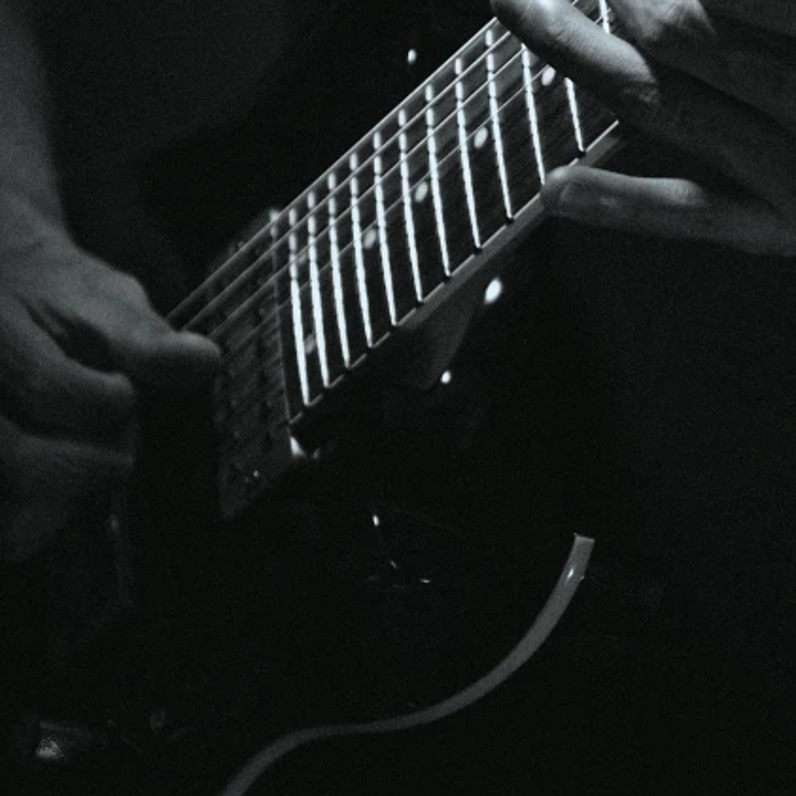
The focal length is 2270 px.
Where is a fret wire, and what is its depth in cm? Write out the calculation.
Location: (316, 292)
Edge pixels: (309, 191), (324, 386)
Size in pixels = sqrt((324 - 309)**2 + (386 - 191)**2) = 196 px
Actual size ~ 5.2 cm
Depth = focal length * actual size / size in pixels = 2270 * 5.2 / 196 = 60.2 cm
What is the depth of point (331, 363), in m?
0.592
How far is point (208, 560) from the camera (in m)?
0.615
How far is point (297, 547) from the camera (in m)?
0.601
